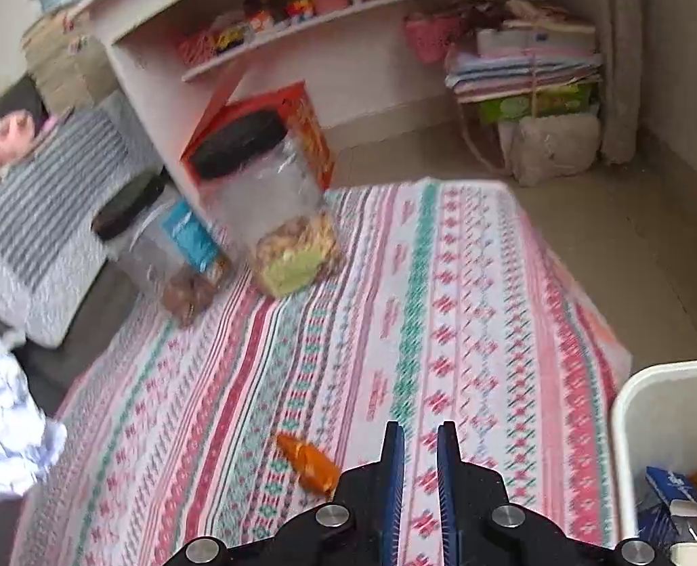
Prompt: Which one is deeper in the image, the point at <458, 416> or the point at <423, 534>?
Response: The point at <458, 416>

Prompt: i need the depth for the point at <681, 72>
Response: Approximately 54.4 centimetres

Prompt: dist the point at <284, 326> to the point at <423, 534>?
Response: Approximately 23.0 centimetres

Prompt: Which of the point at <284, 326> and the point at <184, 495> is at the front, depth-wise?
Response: The point at <184, 495>

